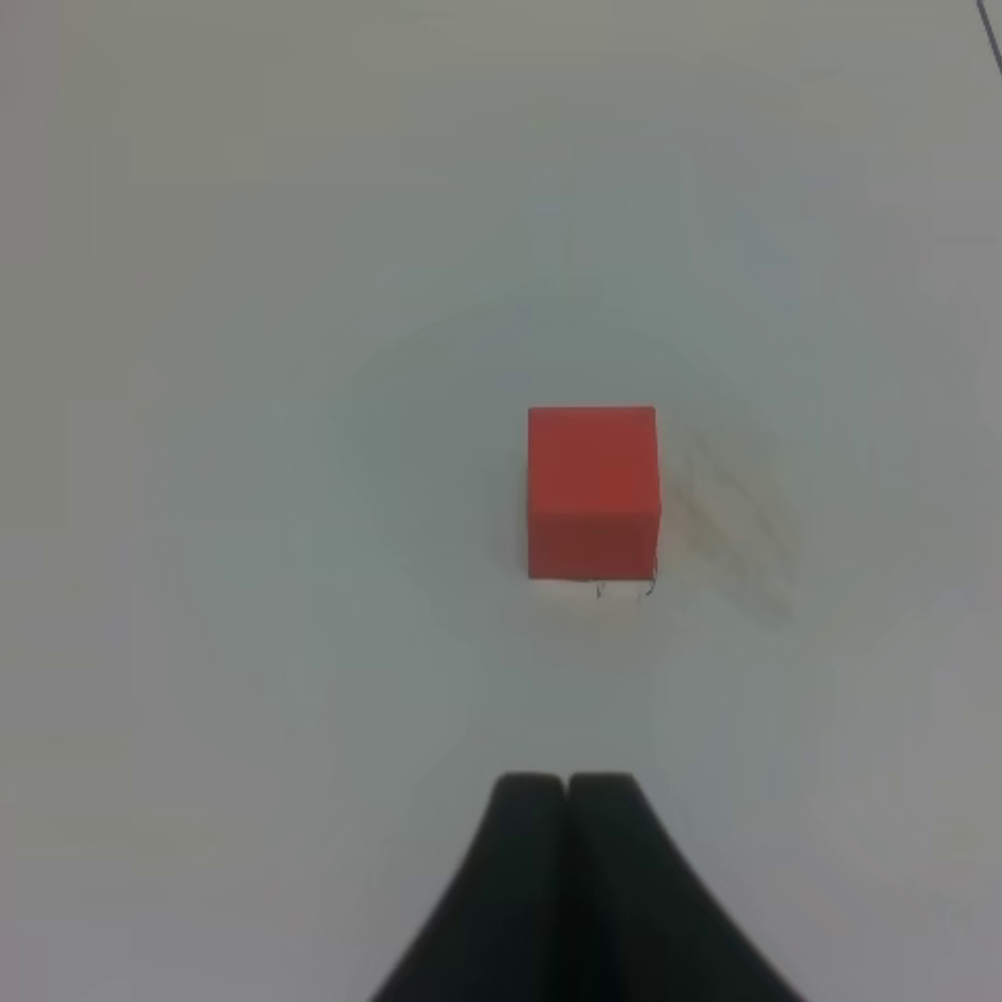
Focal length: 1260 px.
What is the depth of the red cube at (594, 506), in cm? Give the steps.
True size ≈ 5.4 cm
Opposite edges: (594, 408), (594, 579)
Apparent size = 579 - 408 = 171 px
Distance = focal length · true size / apparent size = 1260 · 5.4 / 171 = 39.8 cm
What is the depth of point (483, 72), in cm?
52.8
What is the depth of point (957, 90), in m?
0.526
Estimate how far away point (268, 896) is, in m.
0.344
